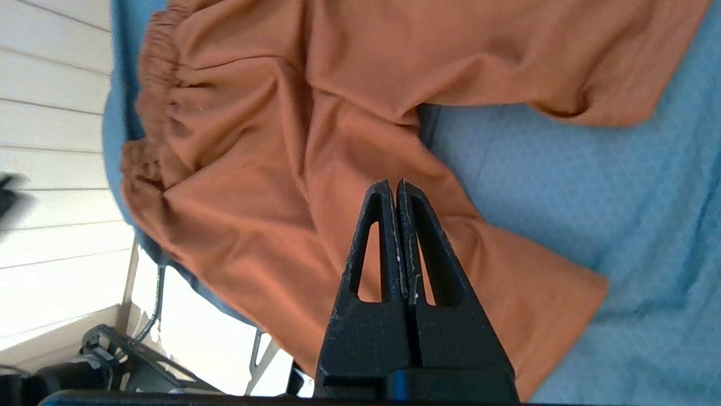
the shorts at 316,140 depth value (centimeters) = 27.8
nearer of the spot at pixel 61,39 and the spot at pixel 419,178 = spot at pixel 419,178
the spot at pixel 159,326 z distance from camera (centimeters) = 148.5
the spot at pixel 528,280 depth estimate (centimeters) = 20.7
which farther the spot at pixel 588,359 or the spot at pixel 35,75 = spot at pixel 35,75
distance from camera to the spot at pixel 375,57 (centimeters) = 26.5
